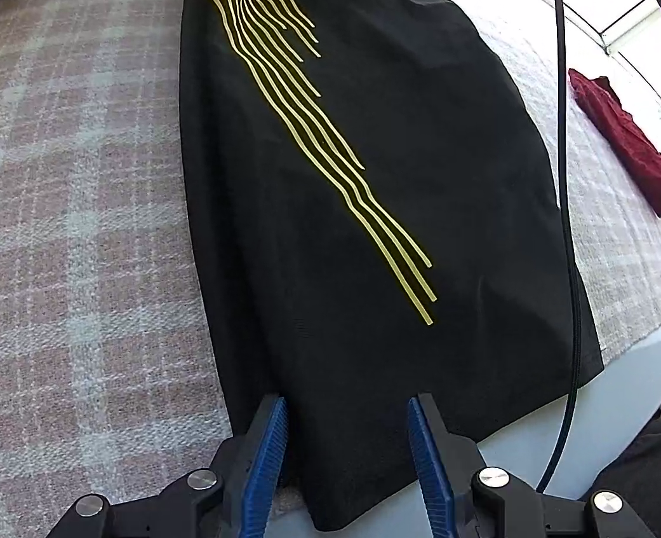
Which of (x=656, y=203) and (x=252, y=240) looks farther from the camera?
(x=656, y=203)

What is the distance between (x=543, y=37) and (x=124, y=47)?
1.816ft

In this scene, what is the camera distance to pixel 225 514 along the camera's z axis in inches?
2.62

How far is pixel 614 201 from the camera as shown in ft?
1.050

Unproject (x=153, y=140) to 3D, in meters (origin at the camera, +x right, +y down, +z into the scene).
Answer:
(-0.073, -0.054, 0.143)

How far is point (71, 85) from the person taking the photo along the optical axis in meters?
0.136

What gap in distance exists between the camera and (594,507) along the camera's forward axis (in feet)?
0.184

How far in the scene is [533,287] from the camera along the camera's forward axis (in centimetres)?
19.5

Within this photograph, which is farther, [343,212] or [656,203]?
[656,203]

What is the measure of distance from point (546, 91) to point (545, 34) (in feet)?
0.779

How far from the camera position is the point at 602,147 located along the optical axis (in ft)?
1.202

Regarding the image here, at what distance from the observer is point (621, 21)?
0.688 m

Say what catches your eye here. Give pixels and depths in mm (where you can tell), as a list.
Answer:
- pink plaid blanket [6,220]
- black cable [560,124]
- red garment [627,143]: 381 mm

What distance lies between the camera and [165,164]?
0.142 meters

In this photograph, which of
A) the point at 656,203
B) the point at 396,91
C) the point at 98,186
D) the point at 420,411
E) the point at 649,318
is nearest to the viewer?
the point at 420,411

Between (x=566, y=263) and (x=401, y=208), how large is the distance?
13.0 centimetres

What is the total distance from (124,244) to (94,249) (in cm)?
1.1

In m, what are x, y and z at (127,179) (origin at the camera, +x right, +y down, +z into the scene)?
(-0.078, -0.036, 0.133)
